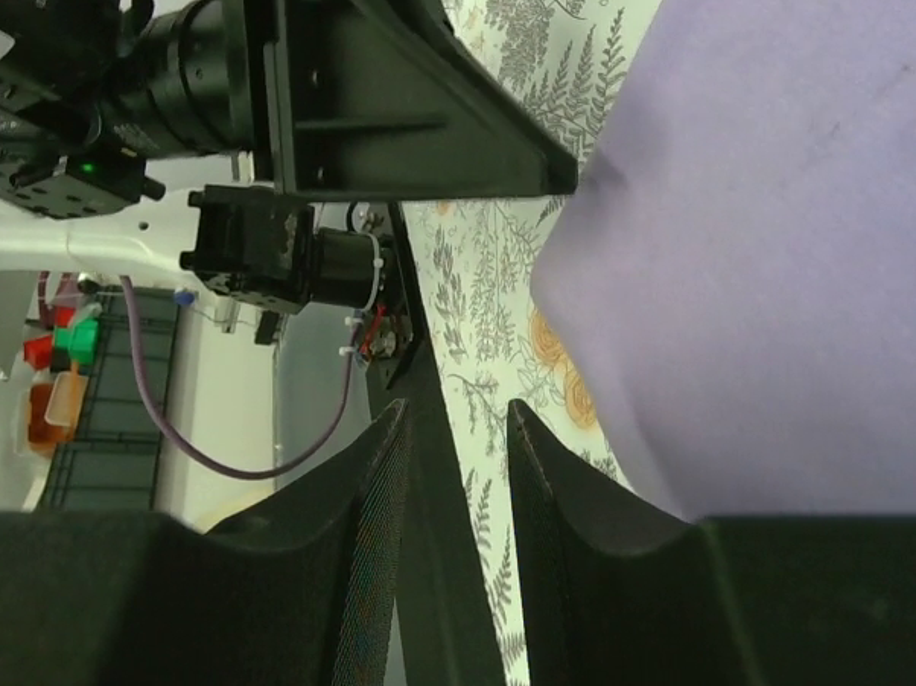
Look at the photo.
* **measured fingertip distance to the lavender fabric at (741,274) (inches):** 3.2
